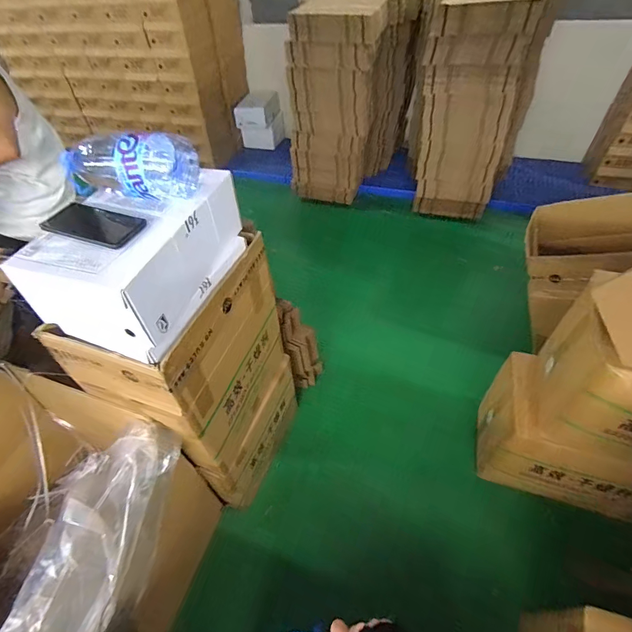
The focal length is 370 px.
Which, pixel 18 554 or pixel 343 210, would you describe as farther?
pixel 343 210

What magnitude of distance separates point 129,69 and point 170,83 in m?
0.275

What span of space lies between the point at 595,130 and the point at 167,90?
2430 millimetres

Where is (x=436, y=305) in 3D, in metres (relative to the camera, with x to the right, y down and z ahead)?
(0.737, -0.061, 2.324)

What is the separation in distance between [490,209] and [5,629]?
8.765 ft

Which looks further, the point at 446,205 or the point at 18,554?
the point at 446,205

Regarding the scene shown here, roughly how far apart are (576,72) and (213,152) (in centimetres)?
212.2

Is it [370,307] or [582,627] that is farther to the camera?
[370,307]

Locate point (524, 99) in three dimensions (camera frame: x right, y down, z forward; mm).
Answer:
(1034, -1078, 1938)

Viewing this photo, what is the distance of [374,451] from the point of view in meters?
2.403

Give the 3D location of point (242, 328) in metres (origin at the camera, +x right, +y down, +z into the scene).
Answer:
(-0.168, 0.029, 0.812)

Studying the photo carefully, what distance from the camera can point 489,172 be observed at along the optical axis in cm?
187.3

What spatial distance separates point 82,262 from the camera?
53.5 cm

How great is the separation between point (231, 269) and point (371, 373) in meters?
1.992

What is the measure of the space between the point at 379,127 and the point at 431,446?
190.6 cm

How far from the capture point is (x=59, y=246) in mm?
553

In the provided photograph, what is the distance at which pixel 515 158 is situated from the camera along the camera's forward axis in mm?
2248

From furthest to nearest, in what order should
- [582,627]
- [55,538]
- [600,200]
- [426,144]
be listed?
[426,144] → [600,200] → [582,627] → [55,538]

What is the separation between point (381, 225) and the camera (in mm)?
2412

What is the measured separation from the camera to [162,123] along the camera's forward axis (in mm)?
2286

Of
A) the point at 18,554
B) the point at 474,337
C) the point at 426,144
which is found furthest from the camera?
the point at 474,337

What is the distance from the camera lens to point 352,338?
265.9cm

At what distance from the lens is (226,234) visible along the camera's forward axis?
2.320 ft
